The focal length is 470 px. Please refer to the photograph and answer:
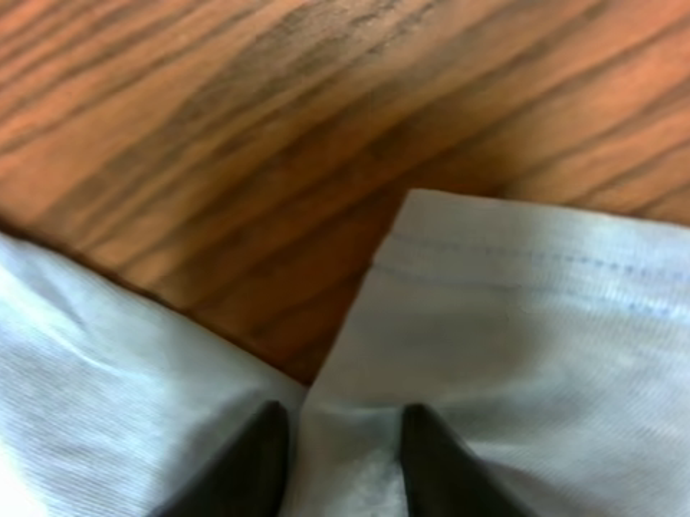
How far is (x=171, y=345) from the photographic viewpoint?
103 millimetres

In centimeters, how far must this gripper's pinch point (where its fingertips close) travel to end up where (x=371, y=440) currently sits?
0.6

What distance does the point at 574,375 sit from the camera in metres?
0.094

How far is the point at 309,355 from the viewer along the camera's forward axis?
0.106 m

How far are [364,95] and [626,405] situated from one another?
0.271ft

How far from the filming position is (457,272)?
0.093m

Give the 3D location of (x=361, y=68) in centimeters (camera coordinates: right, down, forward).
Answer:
(0.3, -3.6, 8.8)

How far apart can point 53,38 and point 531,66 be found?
9.1cm

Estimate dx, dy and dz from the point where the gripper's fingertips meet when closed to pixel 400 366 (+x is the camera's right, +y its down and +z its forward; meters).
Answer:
(0.012, -0.012, 0.001)

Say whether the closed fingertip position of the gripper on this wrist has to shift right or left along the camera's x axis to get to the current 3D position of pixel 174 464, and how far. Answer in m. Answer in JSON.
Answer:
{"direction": "left", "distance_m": 0.039}

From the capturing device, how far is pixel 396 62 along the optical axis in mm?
88

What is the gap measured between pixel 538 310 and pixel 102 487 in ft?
0.344

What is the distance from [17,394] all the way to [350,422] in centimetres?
7.3

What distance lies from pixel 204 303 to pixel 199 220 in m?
0.019

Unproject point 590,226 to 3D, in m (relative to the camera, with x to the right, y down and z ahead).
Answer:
(0.048, -0.006, 0.091)

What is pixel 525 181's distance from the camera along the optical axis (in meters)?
0.093

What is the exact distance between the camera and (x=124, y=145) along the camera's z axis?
3.70 inches

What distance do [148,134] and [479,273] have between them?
0.235ft

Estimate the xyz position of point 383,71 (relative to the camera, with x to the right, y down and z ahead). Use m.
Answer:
(0.007, -0.036, 0.088)

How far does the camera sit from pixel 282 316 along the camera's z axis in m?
0.103

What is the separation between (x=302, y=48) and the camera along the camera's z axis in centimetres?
8.8
